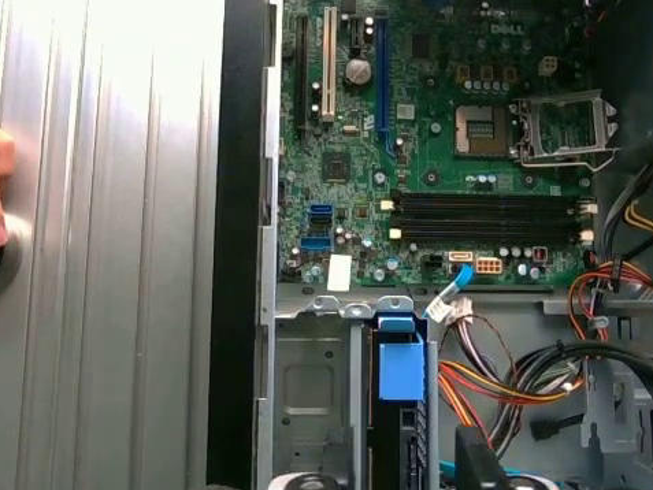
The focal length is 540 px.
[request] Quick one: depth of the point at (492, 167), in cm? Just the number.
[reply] 40.1
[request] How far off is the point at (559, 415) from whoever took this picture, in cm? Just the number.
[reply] 39.2
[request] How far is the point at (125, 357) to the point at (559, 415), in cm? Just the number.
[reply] 32.5
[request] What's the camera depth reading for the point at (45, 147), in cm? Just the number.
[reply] 42.8
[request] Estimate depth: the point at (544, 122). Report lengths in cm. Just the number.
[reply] 39.9
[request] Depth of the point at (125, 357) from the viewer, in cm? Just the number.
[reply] 41.1
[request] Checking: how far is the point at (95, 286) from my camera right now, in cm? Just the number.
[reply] 41.7
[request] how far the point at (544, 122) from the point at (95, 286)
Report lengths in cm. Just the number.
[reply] 36.0
